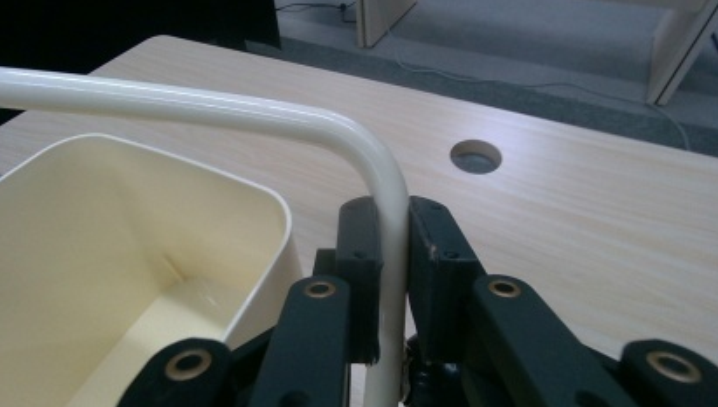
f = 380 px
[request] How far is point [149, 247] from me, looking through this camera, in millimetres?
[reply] 267
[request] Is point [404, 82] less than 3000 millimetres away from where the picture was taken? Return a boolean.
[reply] true
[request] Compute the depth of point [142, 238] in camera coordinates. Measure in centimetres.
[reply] 26.0
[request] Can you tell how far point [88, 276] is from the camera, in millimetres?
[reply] 236
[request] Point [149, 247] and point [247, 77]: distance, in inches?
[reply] 12.1
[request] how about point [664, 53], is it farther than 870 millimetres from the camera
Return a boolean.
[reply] true
